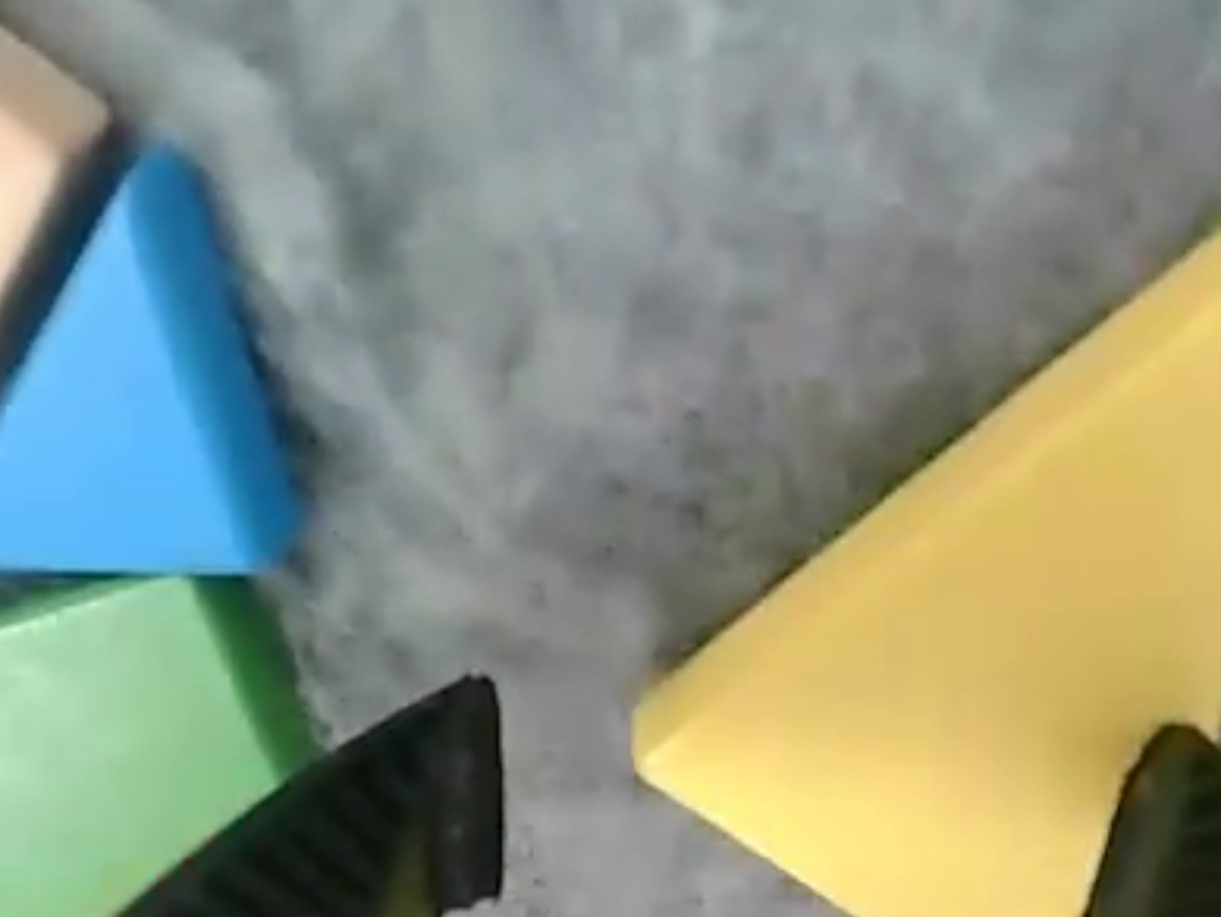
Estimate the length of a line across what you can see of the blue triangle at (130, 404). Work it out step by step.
Actual size ≈ 2.3 cm
Opposite edges: (29, 349), (293, 494)
Size in the image = sqrt((293 - 29)^2 + (494 - 349)^2) = 301 px
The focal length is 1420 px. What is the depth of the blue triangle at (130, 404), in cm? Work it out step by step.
Depth = focal length * actual size / size in the image = 1420 * 2.3 / 301 = 10.9 cm
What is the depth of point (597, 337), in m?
0.11
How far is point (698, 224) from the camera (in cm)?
10.5
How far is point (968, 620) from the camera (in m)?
0.11
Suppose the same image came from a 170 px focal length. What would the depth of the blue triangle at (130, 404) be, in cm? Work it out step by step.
Depth = focal length * actual size / size in the image = 170 * 2.3 / 301 = 1.3 cm
